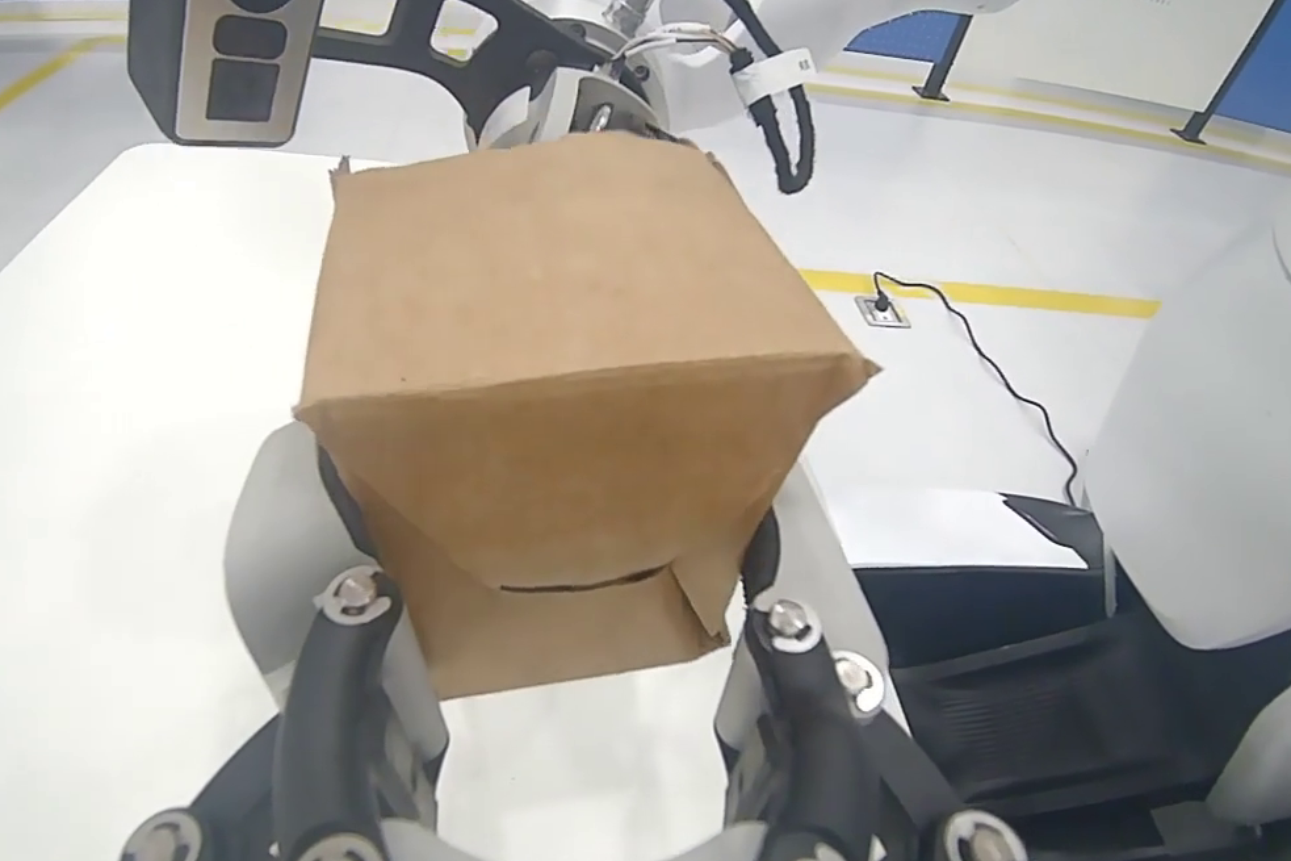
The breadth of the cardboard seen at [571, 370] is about seven centimetres.
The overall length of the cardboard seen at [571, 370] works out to eleven centimetres.
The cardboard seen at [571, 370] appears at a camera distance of eight centimetres.
